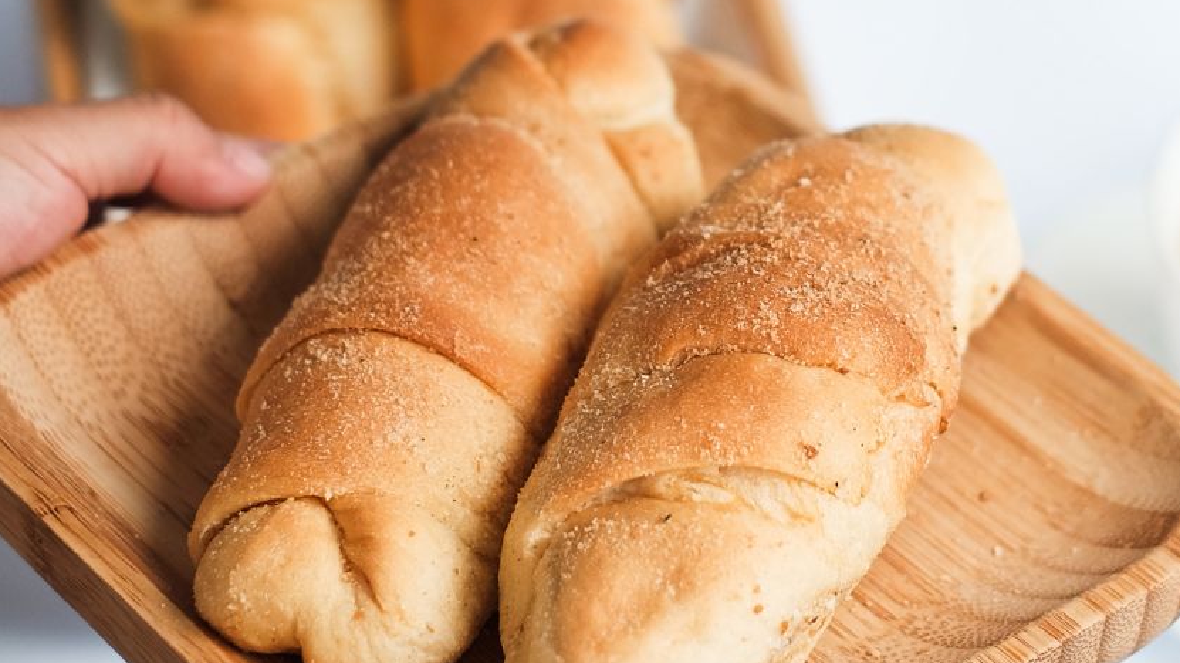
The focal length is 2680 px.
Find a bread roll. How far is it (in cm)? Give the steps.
Position in the image: (439, 362)
Edge pixels: (280, 649), (612, 30)
Apparent span = √((612 − 280)² + (649 − 30)²) = 702 px
Actual span ≈ 11.9 cm
Depth = focal length × actual span / apparent span = 2680 × 11.9 / 702 = 45.4 cm
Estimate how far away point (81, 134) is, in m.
0.506
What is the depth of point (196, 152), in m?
0.499
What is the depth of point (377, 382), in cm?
44.6
